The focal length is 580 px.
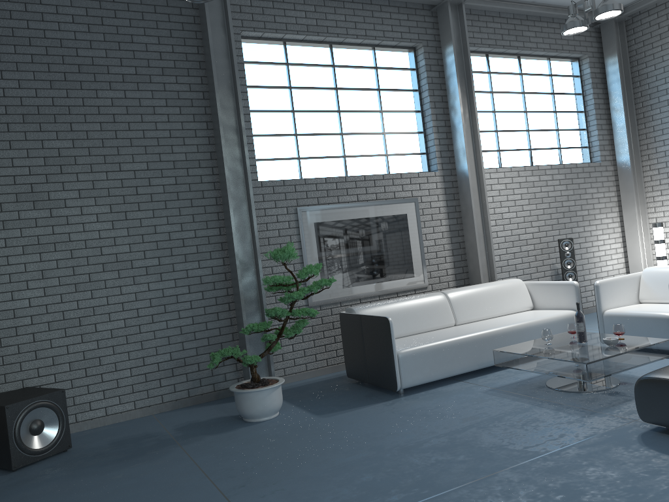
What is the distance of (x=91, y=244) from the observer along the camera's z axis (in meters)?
4.96

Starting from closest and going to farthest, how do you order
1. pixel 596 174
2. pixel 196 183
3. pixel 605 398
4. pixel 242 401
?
pixel 605 398 → pixel 242 401 → pixel 196 183 → pixel 596 174

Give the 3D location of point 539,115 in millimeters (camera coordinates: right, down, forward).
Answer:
(2752, -1815, 7759)

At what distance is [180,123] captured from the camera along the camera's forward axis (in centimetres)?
536

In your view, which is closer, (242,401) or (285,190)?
(242,401)

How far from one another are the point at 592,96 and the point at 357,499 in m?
7.00

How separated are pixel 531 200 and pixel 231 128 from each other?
4000 millimetres

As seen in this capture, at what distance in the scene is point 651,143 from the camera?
7.83 metres

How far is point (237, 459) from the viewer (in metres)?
3.68

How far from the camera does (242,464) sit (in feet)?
11.8

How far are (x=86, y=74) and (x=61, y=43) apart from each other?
0.31 meters

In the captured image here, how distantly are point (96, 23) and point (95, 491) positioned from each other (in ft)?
12.6

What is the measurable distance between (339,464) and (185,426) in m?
1.71

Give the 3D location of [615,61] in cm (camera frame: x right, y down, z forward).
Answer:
(379, -255, 781)

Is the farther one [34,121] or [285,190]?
[285,190]

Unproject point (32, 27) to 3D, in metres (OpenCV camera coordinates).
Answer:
(-2.52, -1.87, 4.84)

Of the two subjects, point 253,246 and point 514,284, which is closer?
point 253,246

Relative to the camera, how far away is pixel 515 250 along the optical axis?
717cm

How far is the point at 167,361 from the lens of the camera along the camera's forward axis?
5.20 meters

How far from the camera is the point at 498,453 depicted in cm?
326

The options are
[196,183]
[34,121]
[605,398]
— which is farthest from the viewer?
[196,183]

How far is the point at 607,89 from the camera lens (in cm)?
811

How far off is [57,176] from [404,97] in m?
3.86
